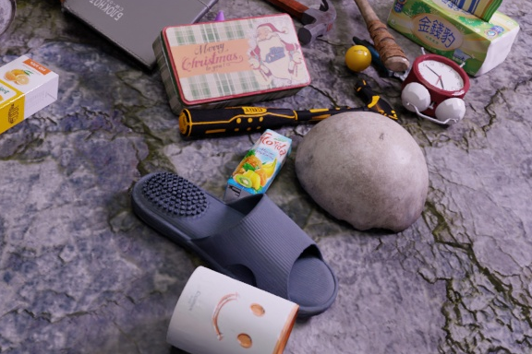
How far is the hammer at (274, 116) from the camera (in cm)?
114.2
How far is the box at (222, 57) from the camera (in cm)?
115.6
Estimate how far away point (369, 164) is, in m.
1.016
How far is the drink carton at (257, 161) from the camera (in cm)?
103.6
